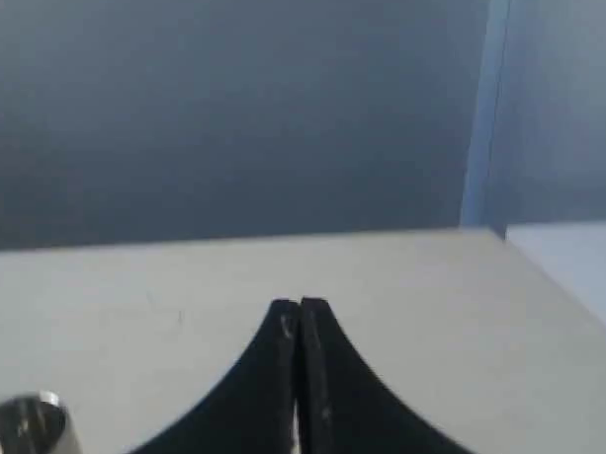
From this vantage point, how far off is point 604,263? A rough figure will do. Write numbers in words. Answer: six hundred sixty-three millimetres
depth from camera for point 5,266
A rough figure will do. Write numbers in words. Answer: six hundred fifty millimetres
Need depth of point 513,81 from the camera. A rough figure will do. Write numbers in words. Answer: eight hundred forty-three millimetres
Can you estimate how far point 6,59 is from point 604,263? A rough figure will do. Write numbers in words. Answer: nine hundred seventy-two millimetres
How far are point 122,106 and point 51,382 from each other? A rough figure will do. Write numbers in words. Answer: five hundred fifty millimetres
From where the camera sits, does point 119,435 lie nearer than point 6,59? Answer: yes
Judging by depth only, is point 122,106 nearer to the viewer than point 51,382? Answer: no
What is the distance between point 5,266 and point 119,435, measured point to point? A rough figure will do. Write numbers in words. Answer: three hundred seventy-eight millimetres
